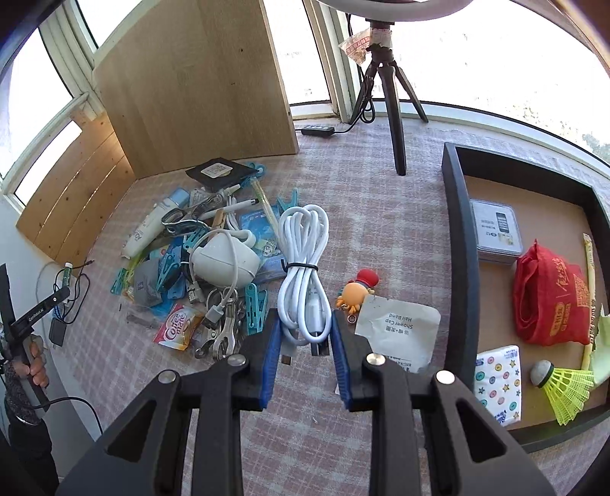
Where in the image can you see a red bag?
[548, 298]

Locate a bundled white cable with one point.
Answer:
(302, 258)

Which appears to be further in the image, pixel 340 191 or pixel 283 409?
pixel 340 191

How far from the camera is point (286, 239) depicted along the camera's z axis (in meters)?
0.129

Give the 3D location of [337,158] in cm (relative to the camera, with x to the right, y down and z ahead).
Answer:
(5.1, -15.2, 35.0)

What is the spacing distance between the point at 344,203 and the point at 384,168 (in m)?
0.090

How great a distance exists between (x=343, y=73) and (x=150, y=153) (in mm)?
502

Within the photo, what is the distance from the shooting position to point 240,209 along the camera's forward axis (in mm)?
329

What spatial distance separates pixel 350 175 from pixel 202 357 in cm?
30.8

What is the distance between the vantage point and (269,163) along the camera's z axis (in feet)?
1.272

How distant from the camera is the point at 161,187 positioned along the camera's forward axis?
1.555 ft

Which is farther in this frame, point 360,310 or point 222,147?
point 222,147

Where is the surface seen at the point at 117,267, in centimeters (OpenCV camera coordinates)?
(-38.8, 2.7, 37.0)

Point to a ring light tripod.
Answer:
[392,95]

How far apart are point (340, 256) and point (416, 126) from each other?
30.8 centimetres

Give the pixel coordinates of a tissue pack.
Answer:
(497, 382)

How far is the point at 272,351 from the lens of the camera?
3.47 inches

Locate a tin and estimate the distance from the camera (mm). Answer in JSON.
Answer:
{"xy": [496, 229], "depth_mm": 192}

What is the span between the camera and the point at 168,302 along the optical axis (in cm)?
28.2

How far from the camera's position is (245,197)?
355mm

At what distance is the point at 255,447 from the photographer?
168mm

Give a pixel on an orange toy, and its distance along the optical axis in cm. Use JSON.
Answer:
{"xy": [357, 291], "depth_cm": 21.3}
